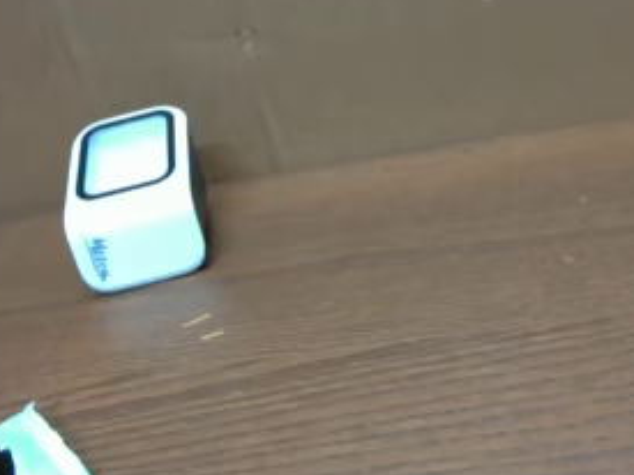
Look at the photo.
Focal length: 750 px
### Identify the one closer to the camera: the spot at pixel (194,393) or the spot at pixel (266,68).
spot at pixel (194,393)

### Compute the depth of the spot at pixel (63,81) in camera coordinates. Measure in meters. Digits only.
0.644

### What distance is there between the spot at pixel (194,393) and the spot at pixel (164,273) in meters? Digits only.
0.137

